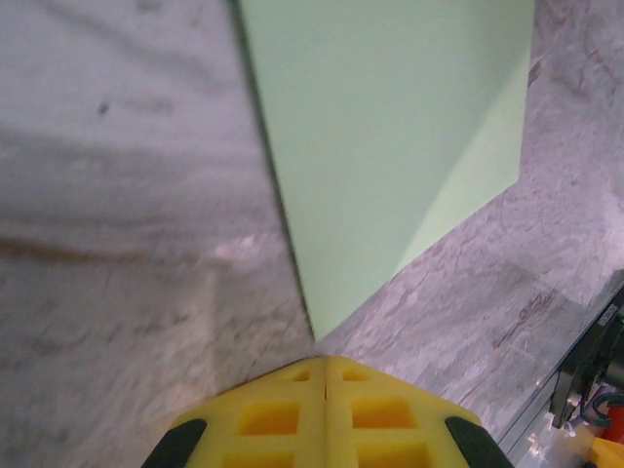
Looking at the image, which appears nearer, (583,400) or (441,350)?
(441,350)

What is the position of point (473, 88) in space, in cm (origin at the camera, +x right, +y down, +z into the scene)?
(4.3, -4.0, 10.4)

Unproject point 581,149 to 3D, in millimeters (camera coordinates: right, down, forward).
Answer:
(126, -41, 181)

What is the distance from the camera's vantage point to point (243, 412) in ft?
0.223

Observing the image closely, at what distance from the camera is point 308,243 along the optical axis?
0.078m

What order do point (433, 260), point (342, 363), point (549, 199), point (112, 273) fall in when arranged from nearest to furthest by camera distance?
point (112, 273)
point (342, 363)
point (433, 260)
point (549, 199)

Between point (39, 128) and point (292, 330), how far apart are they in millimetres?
58

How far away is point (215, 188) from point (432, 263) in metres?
0.076

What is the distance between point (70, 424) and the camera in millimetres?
57

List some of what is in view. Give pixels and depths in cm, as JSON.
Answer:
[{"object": "sheet", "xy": [390, 126], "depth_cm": 8.7}]

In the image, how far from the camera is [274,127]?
6.6 cm

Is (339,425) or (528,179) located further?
(528,179)

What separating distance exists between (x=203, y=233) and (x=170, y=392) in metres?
0.029

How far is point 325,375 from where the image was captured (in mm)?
79

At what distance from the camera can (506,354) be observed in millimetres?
193

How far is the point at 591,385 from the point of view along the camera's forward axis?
0.324 meters

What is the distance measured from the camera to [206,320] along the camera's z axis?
0.224ft

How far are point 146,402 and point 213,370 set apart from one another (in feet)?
0.041
